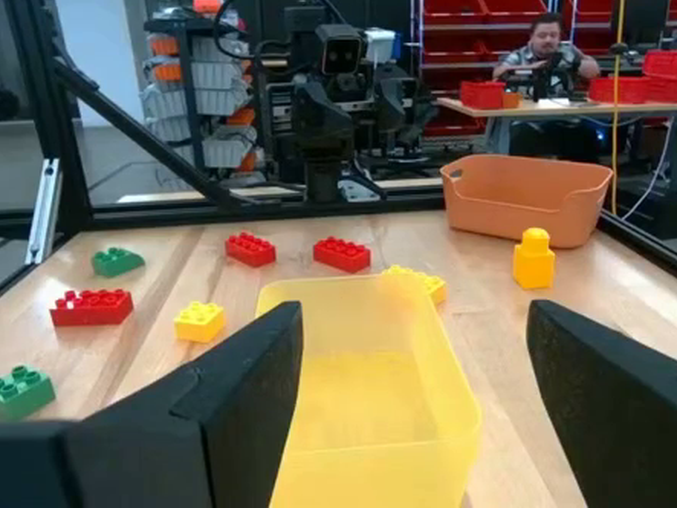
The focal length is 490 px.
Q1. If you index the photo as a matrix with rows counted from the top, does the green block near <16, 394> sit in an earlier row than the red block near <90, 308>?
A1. no

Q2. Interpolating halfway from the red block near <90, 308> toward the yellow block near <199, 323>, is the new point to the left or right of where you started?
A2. right

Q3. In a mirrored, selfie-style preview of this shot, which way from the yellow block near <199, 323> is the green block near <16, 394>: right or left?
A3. right

